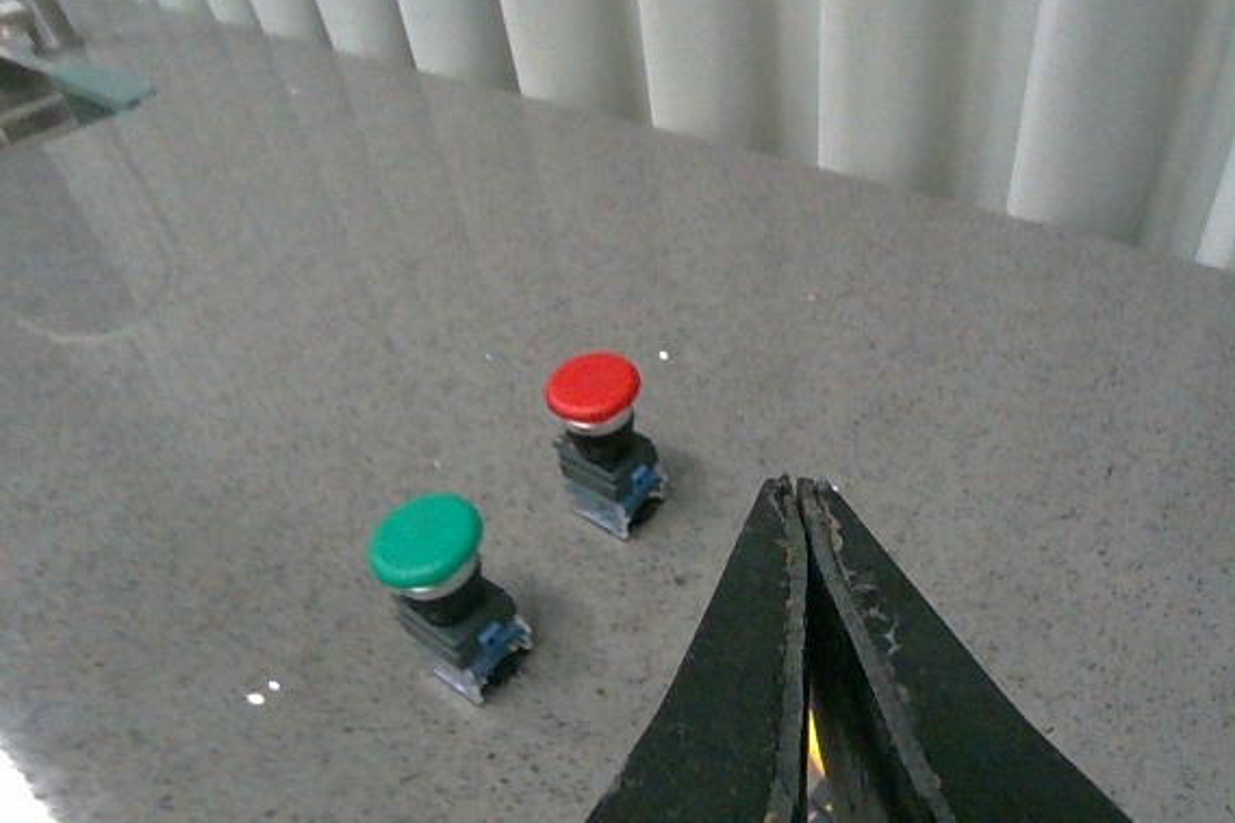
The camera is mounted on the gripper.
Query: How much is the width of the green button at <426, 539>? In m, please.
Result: ~0.038 m.
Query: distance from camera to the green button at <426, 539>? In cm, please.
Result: ~29.1 cm.
